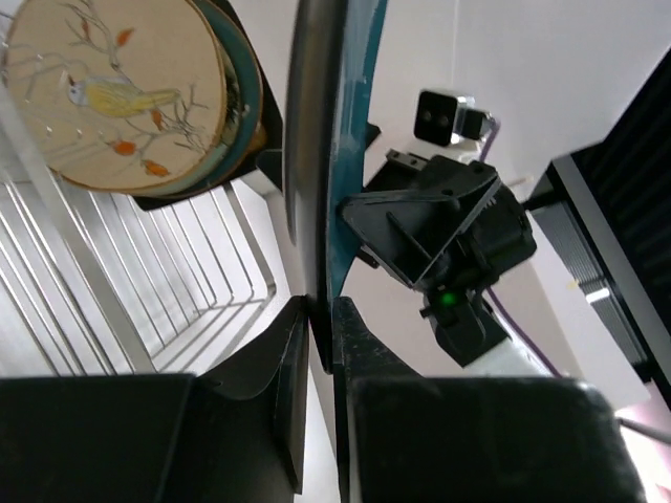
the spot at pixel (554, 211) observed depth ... 418.8 centimetres
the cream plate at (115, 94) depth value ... 37.8 centimetres
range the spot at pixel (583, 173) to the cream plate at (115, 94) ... 457.0 centimetres
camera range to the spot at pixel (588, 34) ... 84.3 centimetres
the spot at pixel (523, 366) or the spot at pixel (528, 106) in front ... the spot at pixel (523, 366)
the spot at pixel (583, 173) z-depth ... 404.2 centimetres
